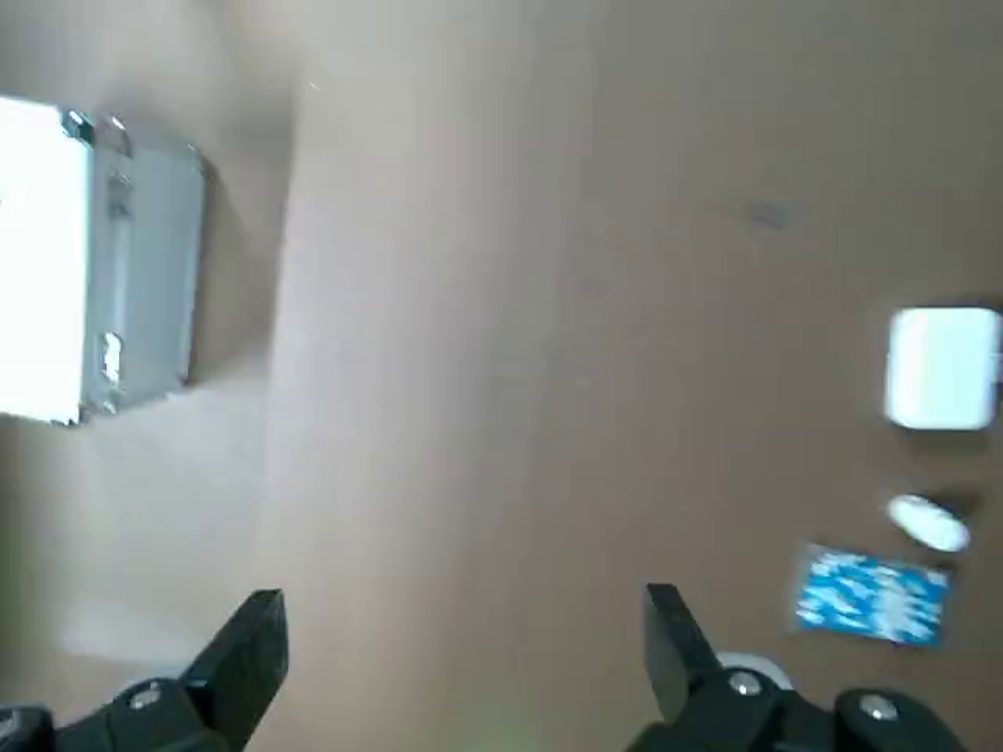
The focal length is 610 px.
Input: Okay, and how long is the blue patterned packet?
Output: 13.6 centimeters
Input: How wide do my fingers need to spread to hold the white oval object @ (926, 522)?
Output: 3.6 centimeters
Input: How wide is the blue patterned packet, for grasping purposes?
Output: 7.8 centimeters
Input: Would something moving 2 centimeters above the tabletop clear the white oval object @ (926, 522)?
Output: No
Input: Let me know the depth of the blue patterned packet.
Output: 59.7 centimeters
